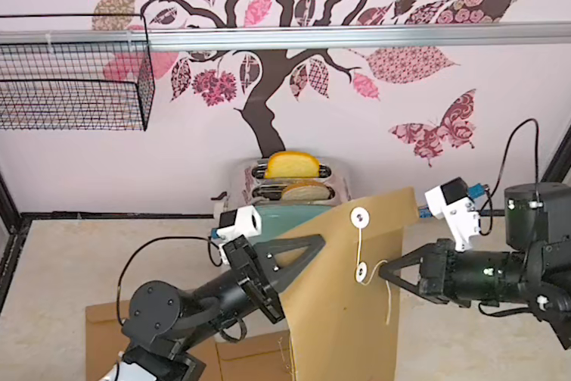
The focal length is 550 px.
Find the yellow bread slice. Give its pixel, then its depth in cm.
(290, 164), 104.3 cm
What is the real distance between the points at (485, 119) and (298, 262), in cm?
70.8
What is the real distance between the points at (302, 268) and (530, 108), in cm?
75.0
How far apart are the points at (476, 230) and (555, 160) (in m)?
0.667
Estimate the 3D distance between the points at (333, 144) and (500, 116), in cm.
32.9
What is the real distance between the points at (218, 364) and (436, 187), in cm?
51.0
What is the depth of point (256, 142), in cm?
114.2
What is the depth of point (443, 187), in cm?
65.7
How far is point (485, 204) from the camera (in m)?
0.641
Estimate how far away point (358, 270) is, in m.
0.644
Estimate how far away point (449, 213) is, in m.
0.648
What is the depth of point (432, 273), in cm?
63.3
